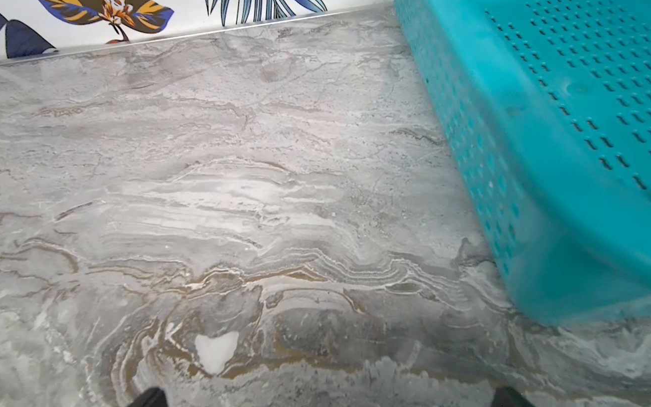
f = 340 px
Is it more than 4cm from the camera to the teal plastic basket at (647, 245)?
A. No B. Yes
B.
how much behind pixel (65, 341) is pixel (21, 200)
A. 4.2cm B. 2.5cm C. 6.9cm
C.
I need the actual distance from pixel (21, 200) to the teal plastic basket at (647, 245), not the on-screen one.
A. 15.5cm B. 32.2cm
B.
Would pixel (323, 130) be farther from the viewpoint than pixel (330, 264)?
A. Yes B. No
A.
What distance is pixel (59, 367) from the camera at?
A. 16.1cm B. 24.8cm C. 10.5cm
A.
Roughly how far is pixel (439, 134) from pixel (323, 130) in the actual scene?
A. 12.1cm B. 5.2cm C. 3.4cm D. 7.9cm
D.
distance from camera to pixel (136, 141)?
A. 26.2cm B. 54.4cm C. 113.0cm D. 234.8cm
A.
